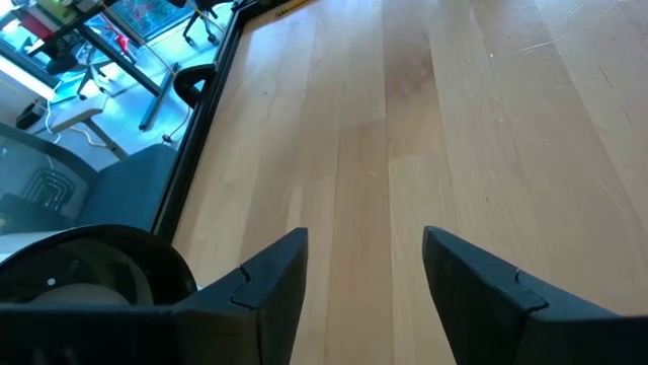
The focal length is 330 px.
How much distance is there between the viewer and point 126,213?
1175 mm

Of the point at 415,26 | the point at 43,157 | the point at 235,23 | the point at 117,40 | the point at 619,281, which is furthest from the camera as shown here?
the point at 117,40

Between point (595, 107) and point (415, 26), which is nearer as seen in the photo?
point (595, 107)

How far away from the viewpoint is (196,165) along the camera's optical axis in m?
0.41

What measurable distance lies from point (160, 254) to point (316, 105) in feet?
0.77

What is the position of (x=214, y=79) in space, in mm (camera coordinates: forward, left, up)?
(478, 165, 155)

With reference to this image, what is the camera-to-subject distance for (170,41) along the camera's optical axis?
3.30 meters

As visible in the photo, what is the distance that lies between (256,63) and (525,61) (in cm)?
34.9

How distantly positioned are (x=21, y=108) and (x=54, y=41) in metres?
1.86

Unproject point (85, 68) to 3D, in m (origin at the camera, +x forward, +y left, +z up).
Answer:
(3.359, 2.502, 1.215)

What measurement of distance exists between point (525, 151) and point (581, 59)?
0.301 feet

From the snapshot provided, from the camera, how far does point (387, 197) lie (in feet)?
0.87

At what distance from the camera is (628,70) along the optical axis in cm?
22.9

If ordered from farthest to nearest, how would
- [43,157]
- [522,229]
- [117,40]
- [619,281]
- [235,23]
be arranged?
[117,40] → [43,157] → [235,23] → [522,229] → [619,281]

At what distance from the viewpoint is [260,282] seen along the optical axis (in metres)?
0.07

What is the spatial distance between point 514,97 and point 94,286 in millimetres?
317

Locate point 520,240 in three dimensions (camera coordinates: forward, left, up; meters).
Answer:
(0.204, -0.122, -0.035)

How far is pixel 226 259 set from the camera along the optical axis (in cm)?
30.9

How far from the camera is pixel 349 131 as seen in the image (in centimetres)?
32.3

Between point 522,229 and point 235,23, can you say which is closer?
point 522,229

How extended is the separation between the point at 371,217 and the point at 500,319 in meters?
0.20

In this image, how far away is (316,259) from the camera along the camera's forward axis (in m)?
0.27

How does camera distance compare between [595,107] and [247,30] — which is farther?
[247,30]
